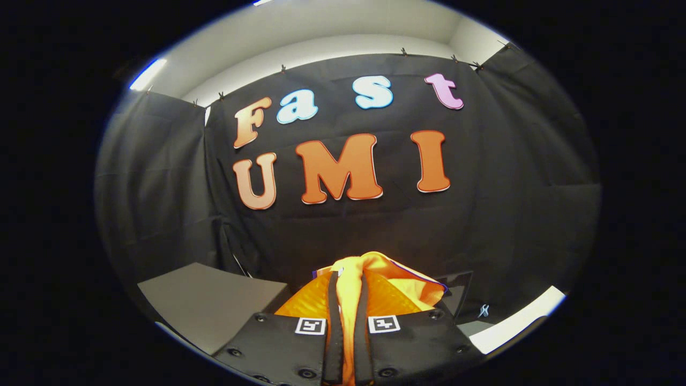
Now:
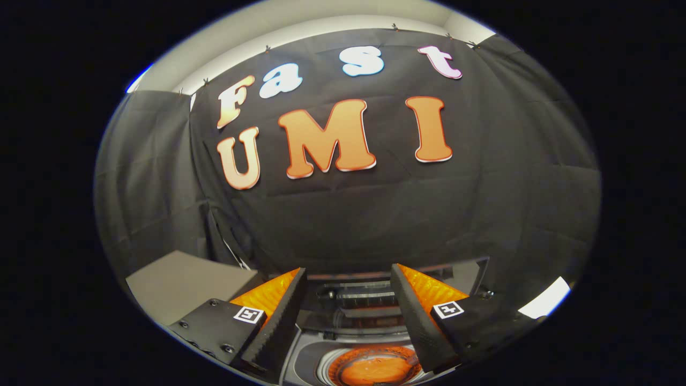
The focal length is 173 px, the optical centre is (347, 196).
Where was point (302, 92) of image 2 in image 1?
[318, 122]
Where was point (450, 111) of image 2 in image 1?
[451, 144]
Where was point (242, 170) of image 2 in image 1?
[258, 192]
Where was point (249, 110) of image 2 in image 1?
[266, 134]
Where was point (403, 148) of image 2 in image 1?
[407, 180]
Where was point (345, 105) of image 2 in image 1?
[357, 139]
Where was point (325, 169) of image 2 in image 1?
[337, 197]
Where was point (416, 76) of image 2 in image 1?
[421, 109]
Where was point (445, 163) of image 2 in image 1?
[443, 192]
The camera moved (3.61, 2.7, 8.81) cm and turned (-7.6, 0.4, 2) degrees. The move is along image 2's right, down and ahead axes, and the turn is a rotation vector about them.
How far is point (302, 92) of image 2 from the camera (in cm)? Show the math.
Same point in image 1: (318, 122)
Lens distortion: too large to triangulate
Depth by eye ~ 61.5 cm
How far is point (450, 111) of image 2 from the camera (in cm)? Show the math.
Same point in image 1: (451, 144)
Lens distortion: too large to triangulate
Depth by eye ~ 55.7 cm
